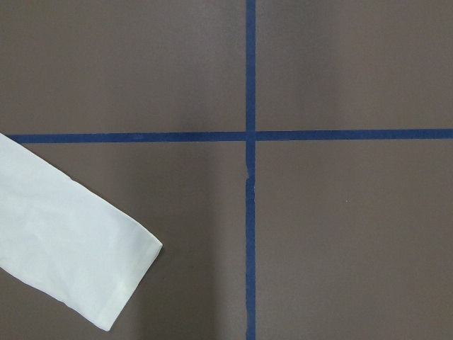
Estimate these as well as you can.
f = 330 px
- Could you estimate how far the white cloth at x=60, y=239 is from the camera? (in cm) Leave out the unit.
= 36.0
